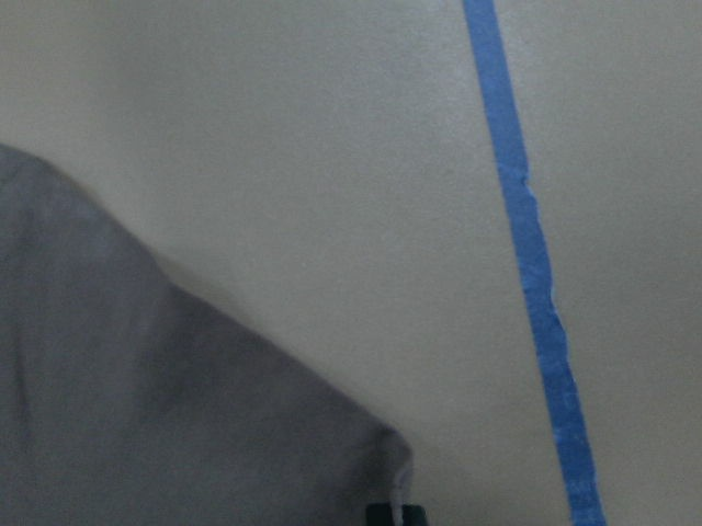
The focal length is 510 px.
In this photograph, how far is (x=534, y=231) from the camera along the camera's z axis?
0.547 ft

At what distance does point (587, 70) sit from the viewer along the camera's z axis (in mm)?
168

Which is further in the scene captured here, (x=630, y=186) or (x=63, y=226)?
(x=63, y=226)

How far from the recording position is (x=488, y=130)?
171 millimetres

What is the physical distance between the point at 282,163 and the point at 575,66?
10.4 cm

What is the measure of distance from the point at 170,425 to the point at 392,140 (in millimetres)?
126

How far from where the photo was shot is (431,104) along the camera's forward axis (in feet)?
0.57

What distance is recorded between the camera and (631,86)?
166 mm

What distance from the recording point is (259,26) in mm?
185

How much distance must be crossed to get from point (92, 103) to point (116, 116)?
1.2 centimetres

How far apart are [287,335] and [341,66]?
0.318 ft

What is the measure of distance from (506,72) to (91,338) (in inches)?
6.82

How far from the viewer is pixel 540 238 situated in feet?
0.55

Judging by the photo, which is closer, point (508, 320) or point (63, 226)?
point (508, 320)

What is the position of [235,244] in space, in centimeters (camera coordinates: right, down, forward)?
(-4.2, -0.6, 18.0)

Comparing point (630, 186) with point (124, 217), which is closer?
point (630, 186)

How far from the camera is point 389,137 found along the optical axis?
0.18 m

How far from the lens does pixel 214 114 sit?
0.18 meters

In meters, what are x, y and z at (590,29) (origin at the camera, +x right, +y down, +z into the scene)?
(0.080, -0.078, 0.169)

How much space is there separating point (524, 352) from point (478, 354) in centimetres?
1.5

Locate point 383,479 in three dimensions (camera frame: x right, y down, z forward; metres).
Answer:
(0.010, 0.071, 0.165)
